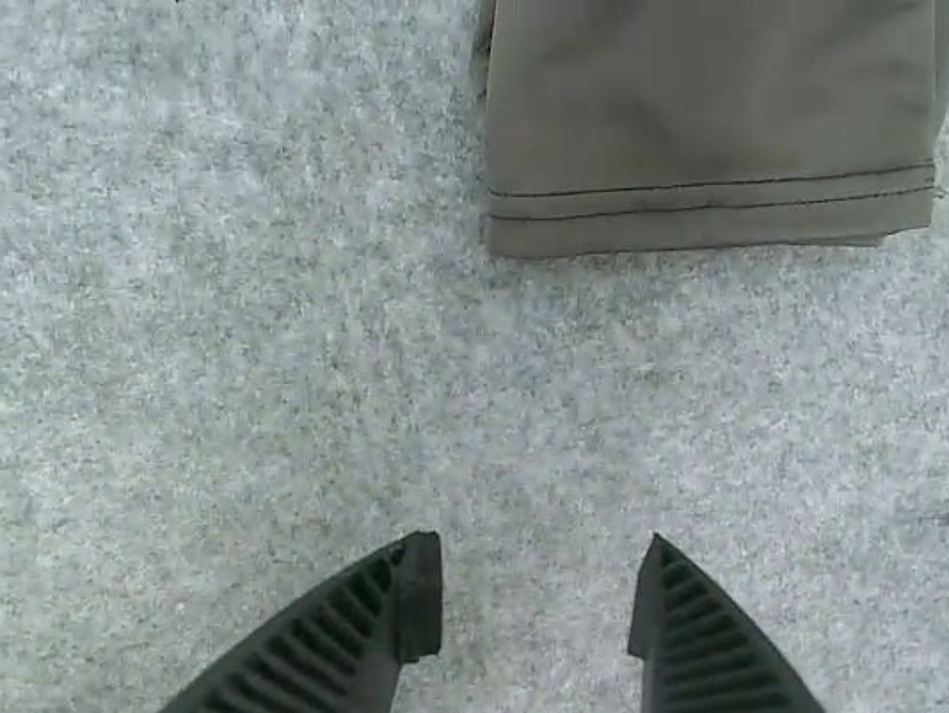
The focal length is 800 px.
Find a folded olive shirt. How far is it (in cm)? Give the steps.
Position in the image: (708, 107)
Endpoints: (486, 128), (939, 128)
Apparent size = 939 − 486 = 453 px
Physical size ≈ 13.9 cm
Distance = focal length × physical size / apparent size = 800 × 13.9 / 453 = 24.5 cm
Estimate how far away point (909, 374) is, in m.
0.28
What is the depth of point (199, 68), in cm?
23.5
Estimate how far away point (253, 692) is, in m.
0.09
